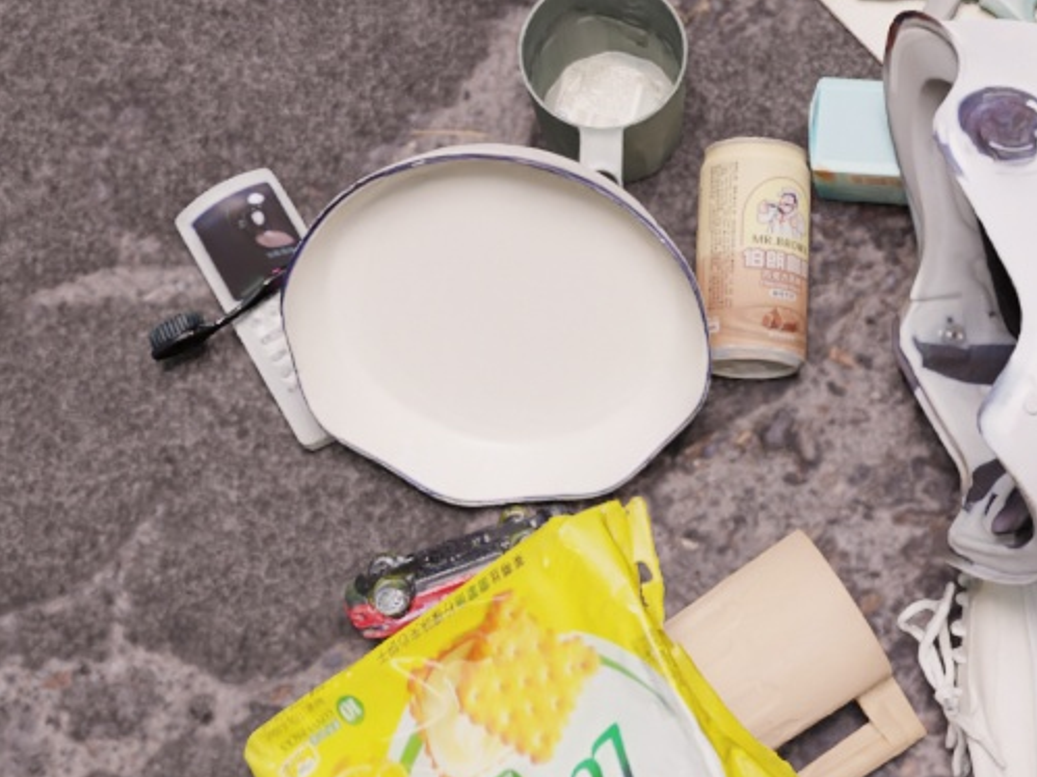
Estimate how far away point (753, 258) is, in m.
0.96
